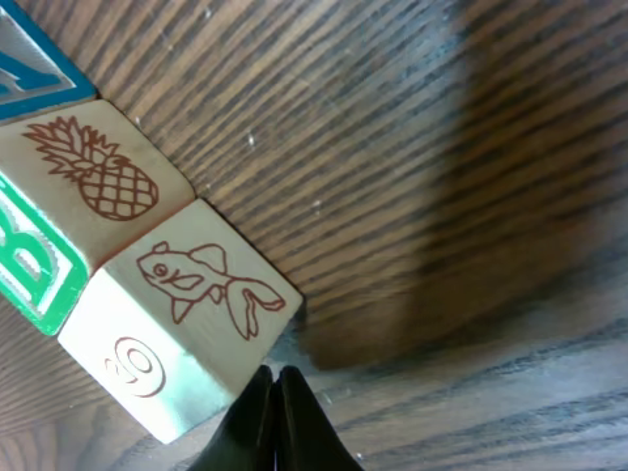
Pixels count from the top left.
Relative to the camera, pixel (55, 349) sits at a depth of 15 centimetres.
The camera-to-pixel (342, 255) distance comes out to 8 centimetres.
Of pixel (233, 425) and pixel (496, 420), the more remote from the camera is pixel (496, 420).
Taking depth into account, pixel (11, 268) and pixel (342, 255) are 6 centimetres apart.
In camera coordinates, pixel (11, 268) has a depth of 7 centimetres.
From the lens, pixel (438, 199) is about 7 centimetres away.
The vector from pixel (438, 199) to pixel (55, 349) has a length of 15 centimetres.
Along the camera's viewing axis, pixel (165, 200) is 8 centimetres out.
